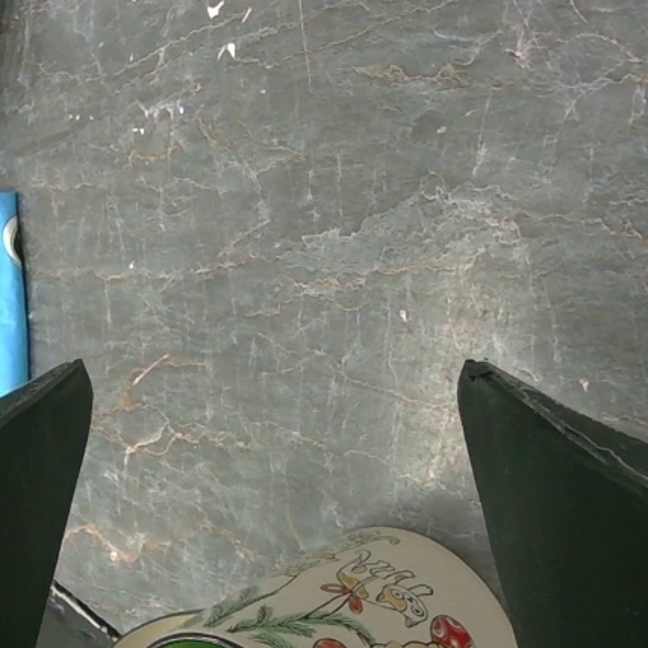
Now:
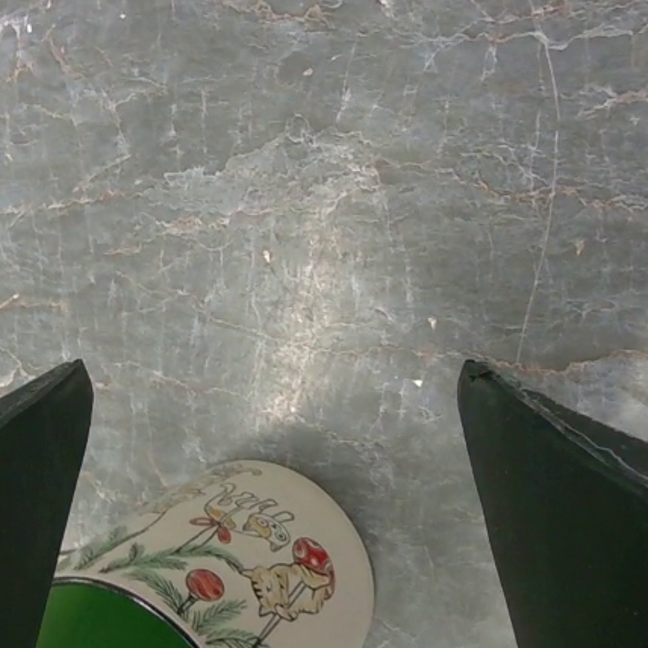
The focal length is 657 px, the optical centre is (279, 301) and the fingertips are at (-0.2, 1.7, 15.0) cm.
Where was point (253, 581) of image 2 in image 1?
out of view
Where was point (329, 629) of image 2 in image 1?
out of view
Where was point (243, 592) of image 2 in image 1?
out of view
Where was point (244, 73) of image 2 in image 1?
[378, 135]
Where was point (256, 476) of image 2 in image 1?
[393, 544]
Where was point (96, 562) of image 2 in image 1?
[224, 621]
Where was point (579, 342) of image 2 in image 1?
out of view
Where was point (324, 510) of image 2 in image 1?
[467, 587]
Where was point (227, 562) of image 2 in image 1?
[358, 634]
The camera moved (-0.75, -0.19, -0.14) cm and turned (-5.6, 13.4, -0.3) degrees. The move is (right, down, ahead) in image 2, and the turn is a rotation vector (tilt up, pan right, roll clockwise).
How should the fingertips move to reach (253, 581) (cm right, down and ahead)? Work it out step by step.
Match in image 1: out of view, so can't triangulate
Depth by eye ≈ 20.2 cm
Right of the camera = (x - centre x) * depth / focal length = (253 - 279) * 20.2 / 657 = -0.8 cm
Down from the camera = (y - centre y) * depth / focal length = (581 - 301) * 20.2 / 657 = 8.6 cm
Offset = (right, down, depth) - fingertips = (-0.8, 8.6, 20.2) - (-0.2, 1.7, 15.0) = (-0.6, 6.9, 5.2) cm
If I closed now, would that point be between the fingertips? no
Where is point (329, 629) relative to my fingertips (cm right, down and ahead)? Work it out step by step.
Match in image 1: out of view, so can't triangulate
Depth by eye ≈ 22.1 cm
Right of the camera = (x - centre x) * depth / focal length = (329 - 279) * 22.1 / 657 = 1.7 cm
Down from the camera = (y - centre y) * depth / focal length = (629 - 301) * 22.1 / 657 = 11.0 cm
Offset = (right, down, depth) - fingertips = (1.7, 11.0, 22.1) - (-0.2, 1.7, 15.0) = (1.9, 9.3, 7.1) cm
If I closed now, would that point be between the fingertips? no
